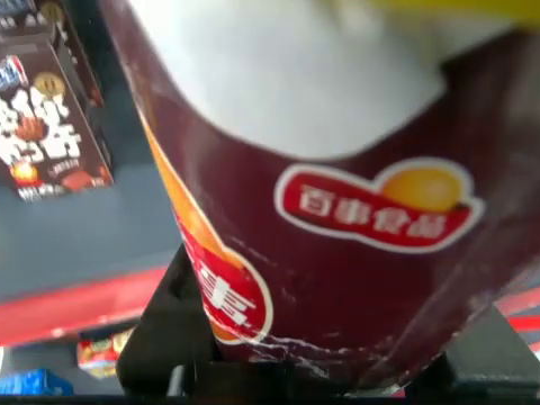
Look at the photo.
Query: Give a pixel on a chocolate biscuit box, and its distance along the optical axis in centimeters.
Result: 28,114, 30 cm
